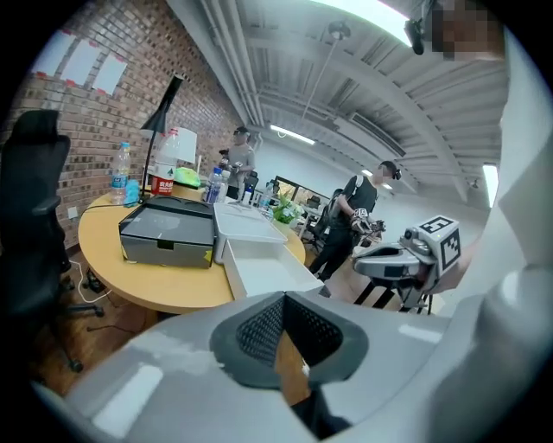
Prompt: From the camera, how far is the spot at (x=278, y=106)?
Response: 6.6 ft

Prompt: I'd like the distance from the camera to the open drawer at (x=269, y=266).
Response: 1.1 ft

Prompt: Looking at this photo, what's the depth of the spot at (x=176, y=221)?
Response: 0.9 ft

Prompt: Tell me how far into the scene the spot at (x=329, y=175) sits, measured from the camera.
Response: 11.9 ft

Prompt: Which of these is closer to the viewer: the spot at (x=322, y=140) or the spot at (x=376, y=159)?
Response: The spot at (x=376, y=159)

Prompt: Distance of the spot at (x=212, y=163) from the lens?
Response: 7.3 ft

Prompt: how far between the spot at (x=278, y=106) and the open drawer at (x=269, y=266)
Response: 9.6 ft

